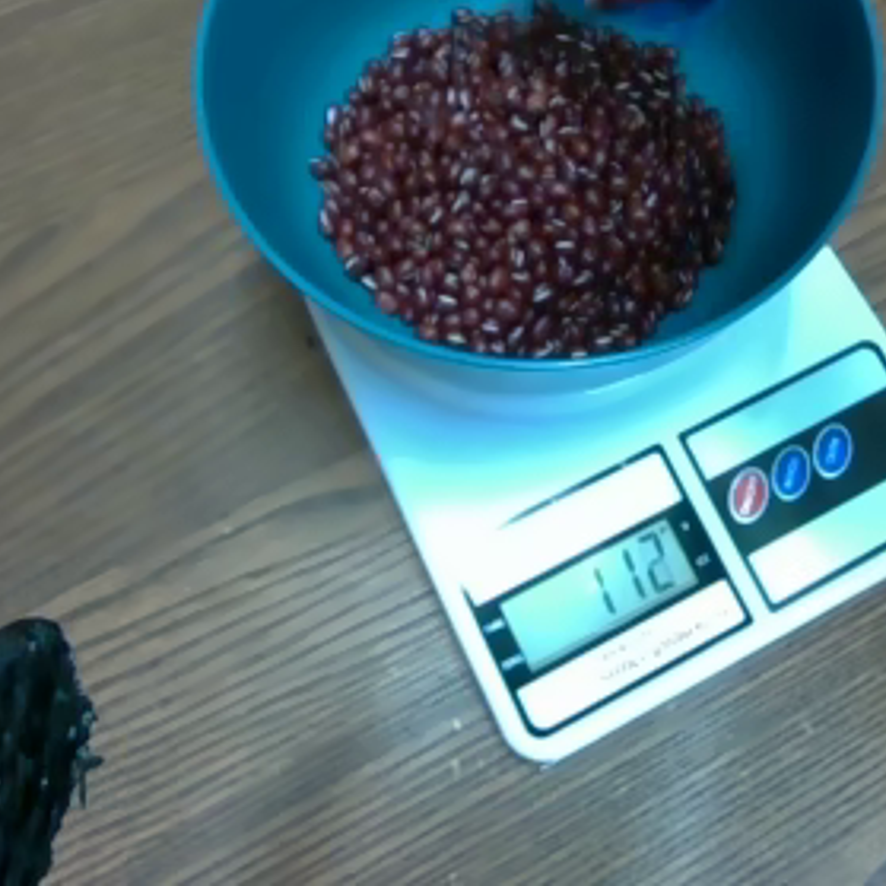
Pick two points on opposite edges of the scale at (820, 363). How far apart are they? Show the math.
True span: about 15.2 cm
Edge pixels: (414, 544), (885, 330)
Apparent span = sqrt((885 - 414)^2 + (544 - 330)^2) = 517 px
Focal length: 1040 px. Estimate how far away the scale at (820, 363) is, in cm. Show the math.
Distance = focal length * true span / apparent span = 1040 * 15.2 / 517 = 30.6 cm
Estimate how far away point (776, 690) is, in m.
0.290
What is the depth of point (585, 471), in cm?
29.2
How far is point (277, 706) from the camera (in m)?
0.283
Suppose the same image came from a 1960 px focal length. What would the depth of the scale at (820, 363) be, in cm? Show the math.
Distance = focal length * true span / apparent span = 1960 * 15.2 / 517 = 57.6 cm
